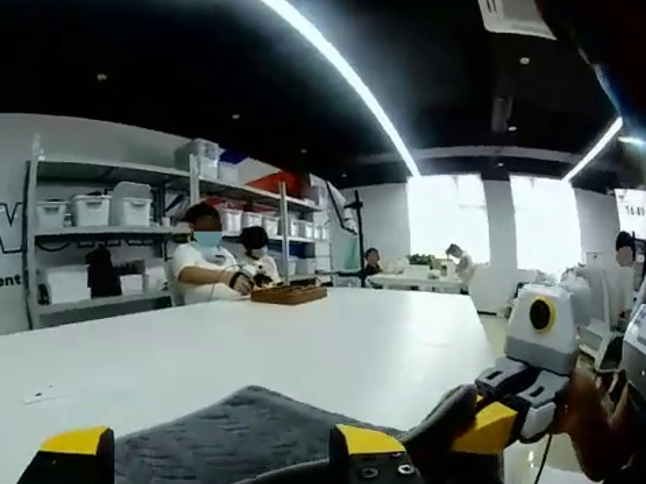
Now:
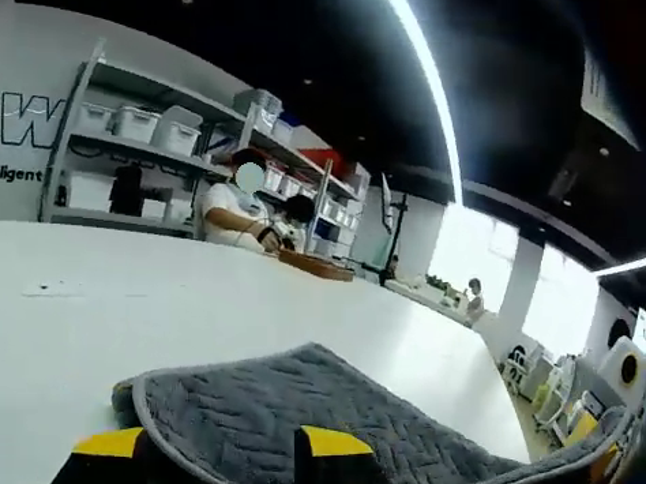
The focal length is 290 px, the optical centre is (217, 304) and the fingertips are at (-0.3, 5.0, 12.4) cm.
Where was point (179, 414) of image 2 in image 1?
[124, 463]
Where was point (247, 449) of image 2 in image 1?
[168, 477]
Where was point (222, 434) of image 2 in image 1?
[152, 470]
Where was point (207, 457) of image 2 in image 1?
out of view
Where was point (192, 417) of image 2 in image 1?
[134, 464]
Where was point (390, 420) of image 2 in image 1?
[304, 437]
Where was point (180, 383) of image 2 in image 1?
[127, 444]
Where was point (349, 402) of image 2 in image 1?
[268, 430]
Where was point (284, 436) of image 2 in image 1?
[198, 466]
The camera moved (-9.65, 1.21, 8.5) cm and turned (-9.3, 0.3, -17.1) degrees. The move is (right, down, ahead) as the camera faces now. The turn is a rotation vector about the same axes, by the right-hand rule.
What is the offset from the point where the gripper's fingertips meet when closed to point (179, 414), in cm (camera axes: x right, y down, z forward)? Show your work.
Match in image 1: (124, 463)
Lens distortion: too large to triangulate
Depth ≈ 15.8 cm
Right of the camera ≈ -2.2 cm
Down from the camera ≈ 6.4 cm
From the fingertips = (right, down, depth) - fingertips = (-2.2, 6.4, 15.8) - (-0.3, 5.0, 12.4) = (-1.9, 1.4, 3.4) cm
Is that point where the fingertips would close? no
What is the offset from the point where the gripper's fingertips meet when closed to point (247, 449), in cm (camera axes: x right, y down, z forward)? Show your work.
Match in image 1: (168, 477)
Lens distortion: too large to triangulate
Depth ≈ 14.7 cm
Right of the camera ≈ 1.7 cm
Down from the camera ≈ 8.1 cm
From the fingertips = (right, down, depth) - fingertips = (1.7, 8.1, 14.7) - (-0.3, 5.0, 12.4) = (2.0, 3.1, 2.3) cm
Is that point where the fingertips would close? no
